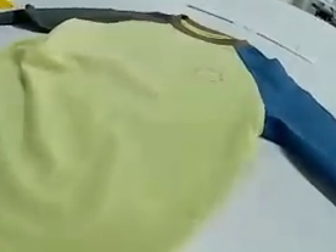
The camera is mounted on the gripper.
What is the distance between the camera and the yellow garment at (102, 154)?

18.8 centimeters

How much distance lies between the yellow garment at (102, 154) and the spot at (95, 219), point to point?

5.5 centimeters

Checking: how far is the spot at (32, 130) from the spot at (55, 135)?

2.4 centimeters

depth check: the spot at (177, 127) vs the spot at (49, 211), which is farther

The spot at (177, 127)

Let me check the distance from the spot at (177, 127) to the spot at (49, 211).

12.4 centimeters

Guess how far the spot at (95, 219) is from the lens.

14.7 centimeters

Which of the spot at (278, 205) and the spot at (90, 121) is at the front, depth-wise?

The spot at (278, 205)

